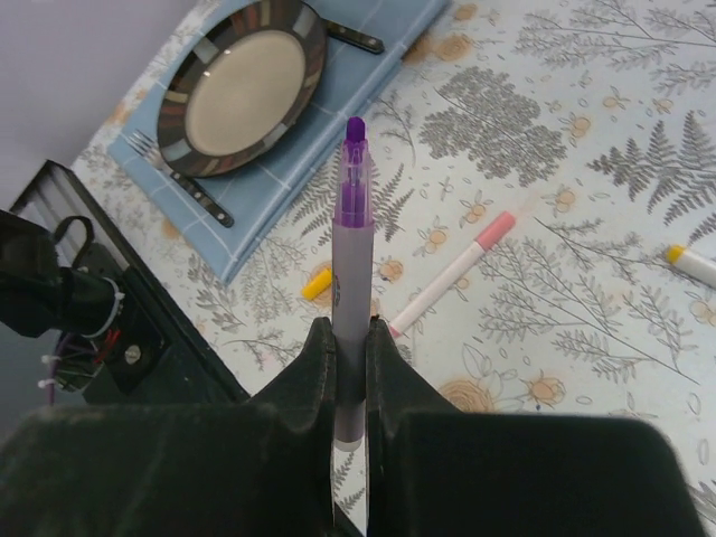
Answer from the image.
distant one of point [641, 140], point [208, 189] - point [208, 189]
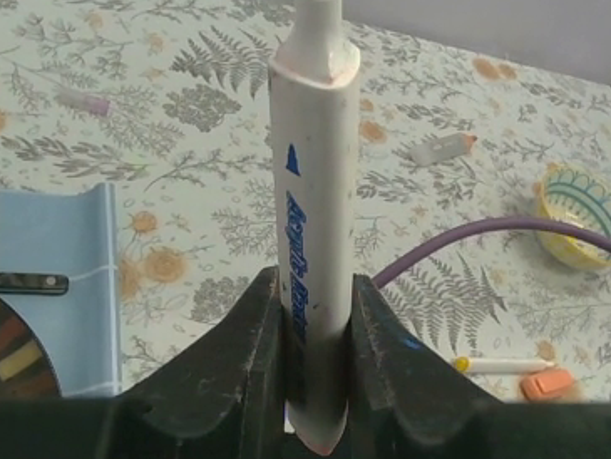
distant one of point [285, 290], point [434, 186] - point [434, 186]
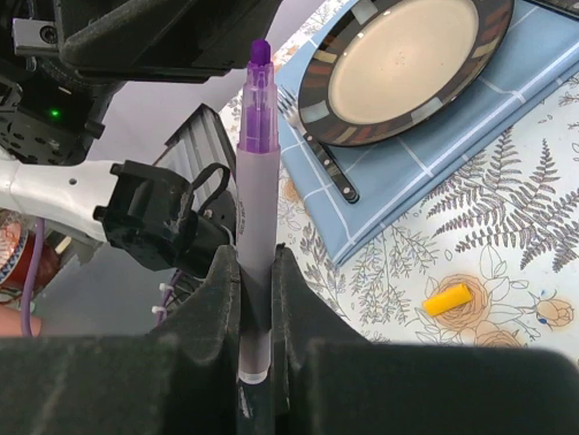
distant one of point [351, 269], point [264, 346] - point [351, 269]
